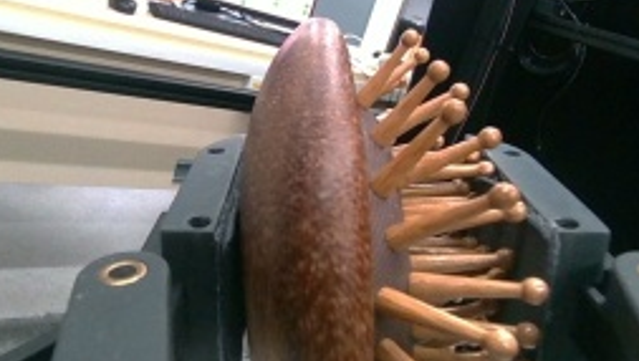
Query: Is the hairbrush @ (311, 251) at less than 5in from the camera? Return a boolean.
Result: True
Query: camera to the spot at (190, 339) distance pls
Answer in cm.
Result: Around 8.2cm.
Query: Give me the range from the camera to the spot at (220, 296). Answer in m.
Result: Around 0.081m.
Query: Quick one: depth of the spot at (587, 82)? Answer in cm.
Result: Around 130.4cm.
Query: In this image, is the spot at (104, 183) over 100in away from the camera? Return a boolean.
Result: False
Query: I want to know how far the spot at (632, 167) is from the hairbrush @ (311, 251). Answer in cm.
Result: Around 133.4cm.
